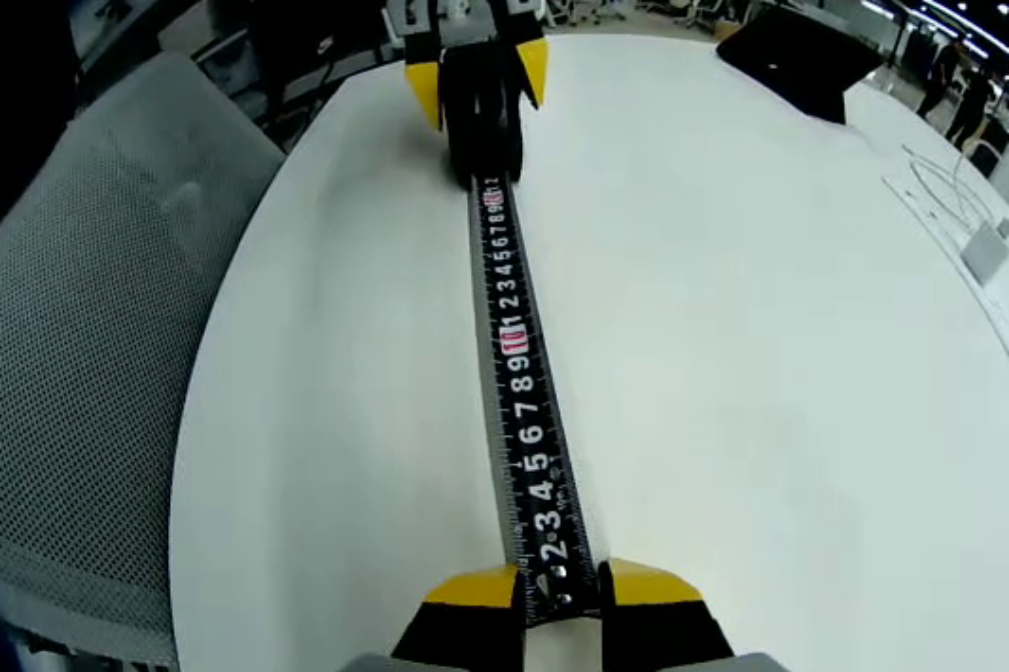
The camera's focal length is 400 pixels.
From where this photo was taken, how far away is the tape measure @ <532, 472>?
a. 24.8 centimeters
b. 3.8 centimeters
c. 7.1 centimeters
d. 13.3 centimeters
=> d.
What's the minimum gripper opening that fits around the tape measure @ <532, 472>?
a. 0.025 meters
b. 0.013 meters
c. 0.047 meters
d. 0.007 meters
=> a.
